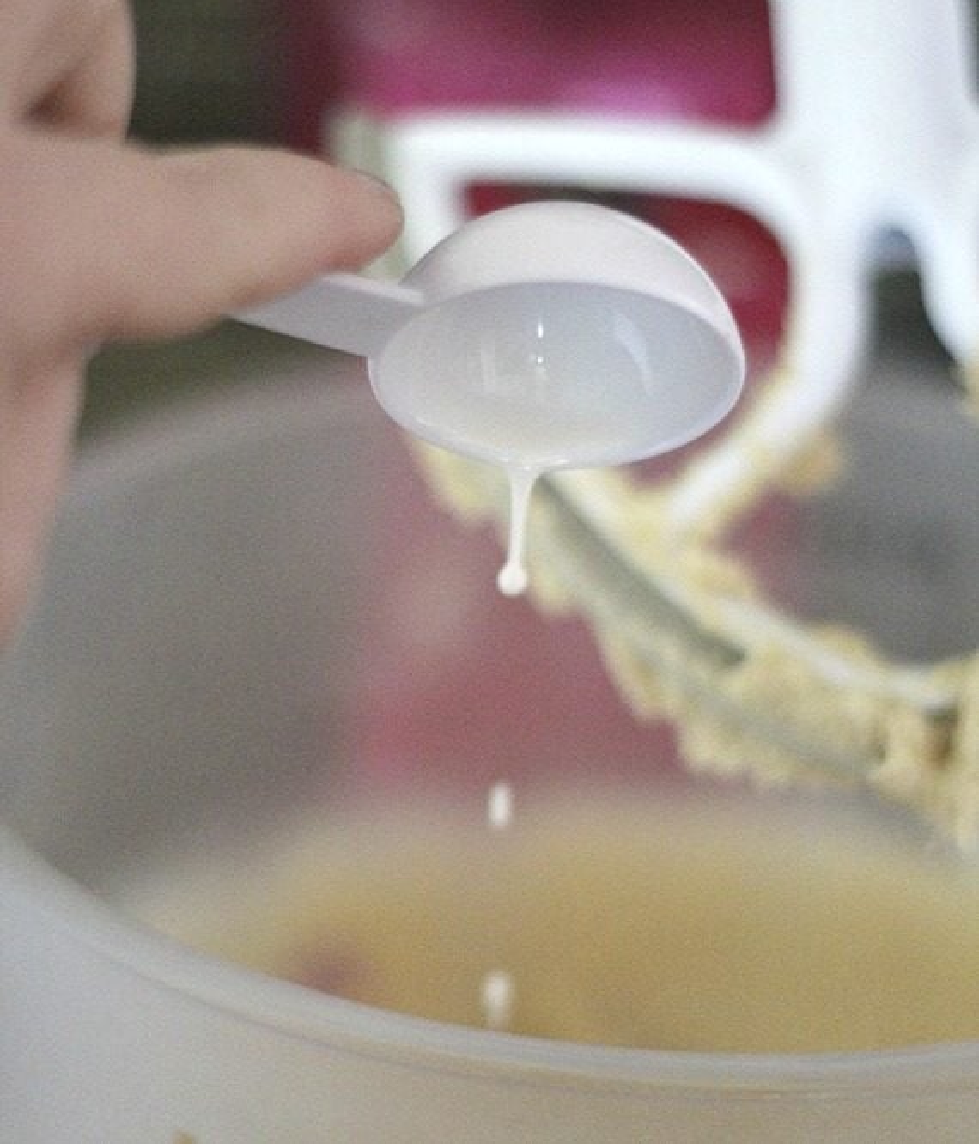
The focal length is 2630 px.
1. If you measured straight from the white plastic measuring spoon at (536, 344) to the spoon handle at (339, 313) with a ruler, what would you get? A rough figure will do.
approximately 4cm
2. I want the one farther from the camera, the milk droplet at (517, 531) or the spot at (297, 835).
the spot at (297, 835)
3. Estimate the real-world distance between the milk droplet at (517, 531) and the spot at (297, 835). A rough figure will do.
approximately 12cm
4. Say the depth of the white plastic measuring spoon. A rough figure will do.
approximately 29cm
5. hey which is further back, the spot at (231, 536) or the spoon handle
the spot at (231, 536)
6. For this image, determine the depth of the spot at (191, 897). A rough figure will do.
approximately 40cm
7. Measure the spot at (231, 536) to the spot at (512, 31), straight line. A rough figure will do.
approximately 9cm
